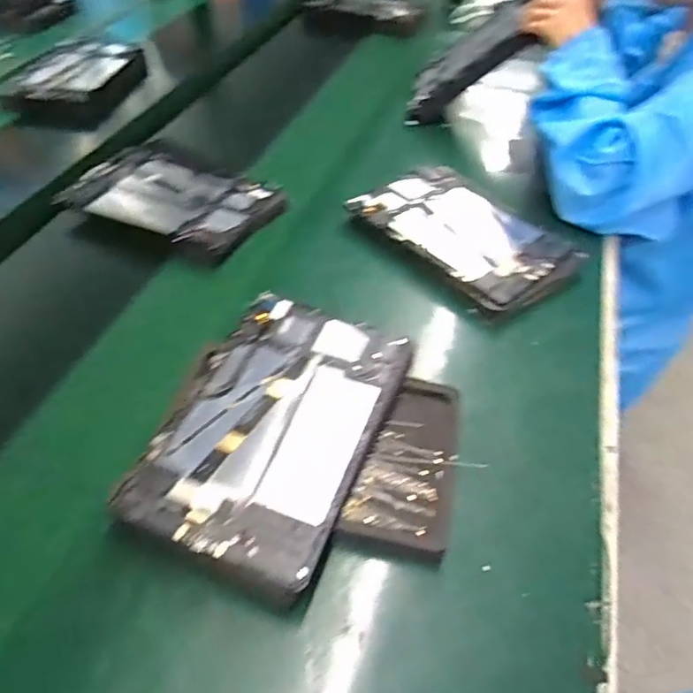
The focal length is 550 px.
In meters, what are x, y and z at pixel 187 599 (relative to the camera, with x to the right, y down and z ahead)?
(-0.109, 0.175, 0.379)

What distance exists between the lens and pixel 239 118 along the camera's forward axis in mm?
1422

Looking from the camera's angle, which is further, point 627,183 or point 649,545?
point 649,545

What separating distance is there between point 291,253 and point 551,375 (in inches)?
12.36

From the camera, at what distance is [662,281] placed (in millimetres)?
849

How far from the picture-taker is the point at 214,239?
0.63 m

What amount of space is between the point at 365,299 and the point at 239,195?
226 mm

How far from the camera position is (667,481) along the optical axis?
1.25m

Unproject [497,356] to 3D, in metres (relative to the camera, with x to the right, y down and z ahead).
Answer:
(0.156, 0.011, 0.569)

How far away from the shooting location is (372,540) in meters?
0.41

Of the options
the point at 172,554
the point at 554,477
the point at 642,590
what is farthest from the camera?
the point at 642,590

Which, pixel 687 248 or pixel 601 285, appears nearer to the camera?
pixel 601 285

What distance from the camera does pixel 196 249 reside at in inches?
24.74

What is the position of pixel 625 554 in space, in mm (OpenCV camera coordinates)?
(601, 449, 1185)

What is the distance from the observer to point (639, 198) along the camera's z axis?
67.1 centimetres

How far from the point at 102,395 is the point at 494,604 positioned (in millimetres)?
410

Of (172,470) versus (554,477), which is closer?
(172,470)

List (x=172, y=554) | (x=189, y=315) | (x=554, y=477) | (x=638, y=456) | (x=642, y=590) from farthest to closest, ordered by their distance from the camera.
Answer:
(x=638, y=456), (x=642, y=590), (x=189, y=315), (x=554, y=477), (x=172, y=554)

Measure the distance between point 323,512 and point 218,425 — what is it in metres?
0.11

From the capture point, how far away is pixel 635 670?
1023 millimetres

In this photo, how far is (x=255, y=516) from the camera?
1.268 ft

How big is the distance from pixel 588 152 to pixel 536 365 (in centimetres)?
29.2

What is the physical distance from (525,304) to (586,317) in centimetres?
6.6
